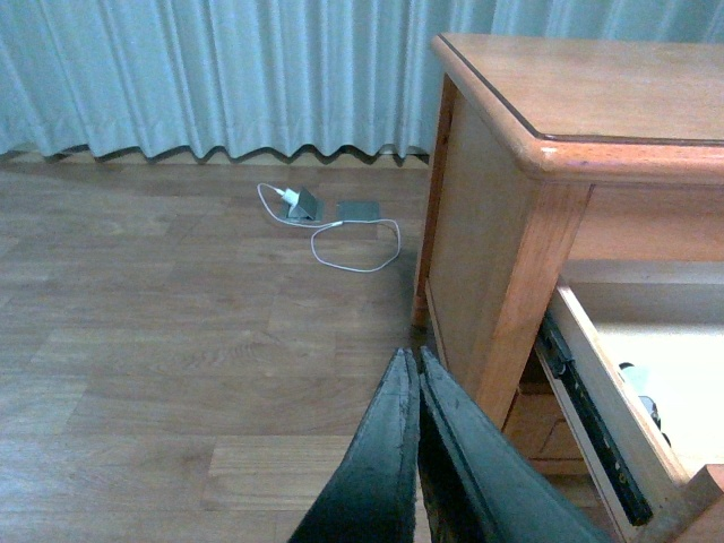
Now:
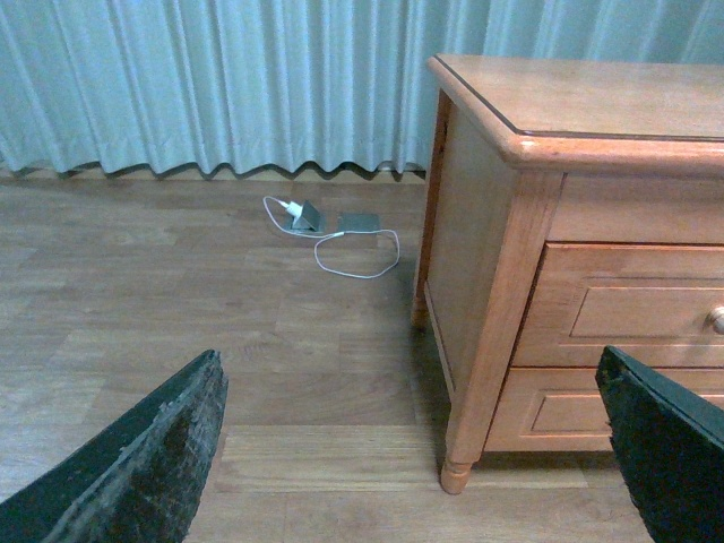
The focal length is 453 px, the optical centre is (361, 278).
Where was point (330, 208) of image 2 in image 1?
[329, 195]
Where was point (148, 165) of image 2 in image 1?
[139, 148]
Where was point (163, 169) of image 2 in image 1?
[154, 152]
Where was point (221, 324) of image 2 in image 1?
[211, 322]
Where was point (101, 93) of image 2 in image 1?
[87, 73]
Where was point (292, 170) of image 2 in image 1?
[289, 153]
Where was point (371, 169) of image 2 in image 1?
[372, 152]
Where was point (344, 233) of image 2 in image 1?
[342, 223]
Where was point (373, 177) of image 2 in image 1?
[374, 161]
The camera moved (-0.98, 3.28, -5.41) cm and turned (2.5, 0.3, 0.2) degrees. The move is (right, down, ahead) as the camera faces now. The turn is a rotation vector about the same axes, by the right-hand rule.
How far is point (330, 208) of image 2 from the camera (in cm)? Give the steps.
In image 1: (329, 195)
Lens distortion: small
Corrected for the turn = (329, 195) rotated by (-2.5, -0.3, -0.2) degrees = (327, 215)
Disparity in y = 215 - 208 = 7 px, too small to triangulate
Estimated depth ≈ 144.6 cm
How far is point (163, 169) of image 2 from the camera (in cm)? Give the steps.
In image 1: (154, 152)
Lens distortion: small
Corrected for the turn = (154, 152) rotated by (-2.5, -0.3, -0.2) degrees = (153, 173)
Disparity in x = 153 - 163 = -10 px
Pixels from centre = 153 - 361 = -208 px
Depth = (focal length · move right - pixels from centre · move ahead) / disparity = (453 · (-0.98) - (-208) · (-5.41)) / (-10) = (-443.94 - 1125.28) / (-10) = -1569.22 / (-10) = 156.9 cm
